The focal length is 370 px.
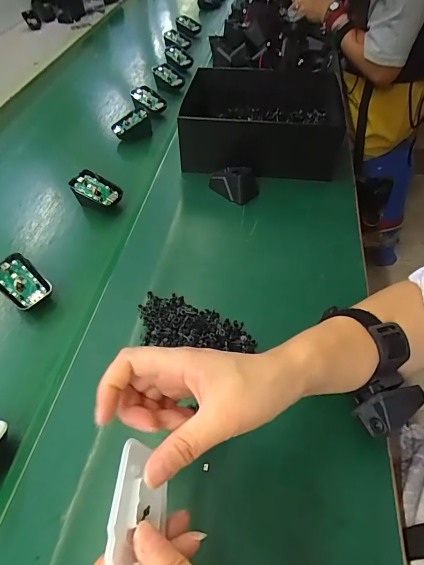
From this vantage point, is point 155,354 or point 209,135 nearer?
point 155,354

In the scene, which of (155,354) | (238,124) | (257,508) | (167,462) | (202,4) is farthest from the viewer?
(202,4)

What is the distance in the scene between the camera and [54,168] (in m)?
1.29

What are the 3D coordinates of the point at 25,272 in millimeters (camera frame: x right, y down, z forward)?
(-212, -11, 419)

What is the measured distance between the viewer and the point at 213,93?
0.63 m

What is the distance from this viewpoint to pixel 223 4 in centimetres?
111.2

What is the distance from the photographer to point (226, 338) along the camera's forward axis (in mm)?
377

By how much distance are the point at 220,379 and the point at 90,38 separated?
1.16 m

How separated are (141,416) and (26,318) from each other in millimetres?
236

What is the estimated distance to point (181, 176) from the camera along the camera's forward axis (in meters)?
0.56

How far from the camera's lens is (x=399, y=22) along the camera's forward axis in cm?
74.1

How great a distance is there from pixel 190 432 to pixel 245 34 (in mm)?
717

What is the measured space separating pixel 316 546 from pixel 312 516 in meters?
0.02

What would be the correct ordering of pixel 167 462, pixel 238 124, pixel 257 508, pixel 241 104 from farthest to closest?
pixel 241 104
pixel 238 124
pixel 257 508
pixel 167 462

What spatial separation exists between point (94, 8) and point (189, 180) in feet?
2.75

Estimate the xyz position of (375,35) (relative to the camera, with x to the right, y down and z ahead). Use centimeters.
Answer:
(33.6, -50.7, 77.5)

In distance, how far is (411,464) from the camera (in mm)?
352

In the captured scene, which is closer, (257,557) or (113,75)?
(257,557)

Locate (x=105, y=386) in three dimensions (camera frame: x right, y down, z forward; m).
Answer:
(-0.067, 0.066, 0.232)

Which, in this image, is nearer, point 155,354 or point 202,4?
point 155,354

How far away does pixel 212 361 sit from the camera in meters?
0.23

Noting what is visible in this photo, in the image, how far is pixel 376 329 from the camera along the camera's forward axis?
29.8 cm

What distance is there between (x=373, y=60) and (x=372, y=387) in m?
0.81
